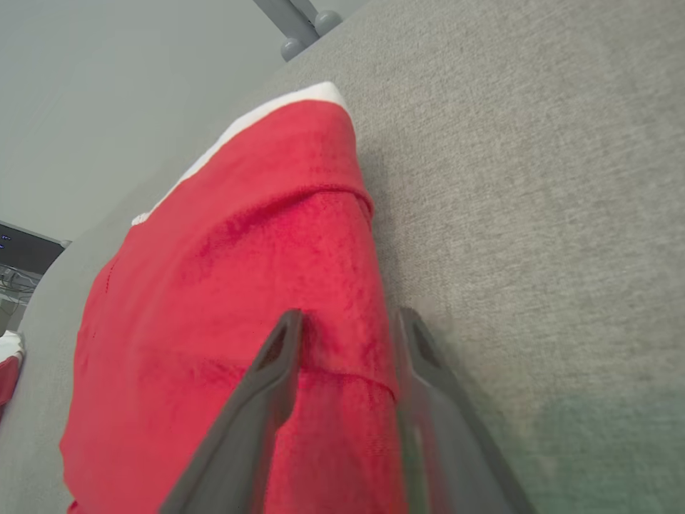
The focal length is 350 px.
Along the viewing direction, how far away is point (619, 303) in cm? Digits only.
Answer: 8.7
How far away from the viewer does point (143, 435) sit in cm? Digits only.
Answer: 11.9
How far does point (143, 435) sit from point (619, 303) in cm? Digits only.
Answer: 15.3
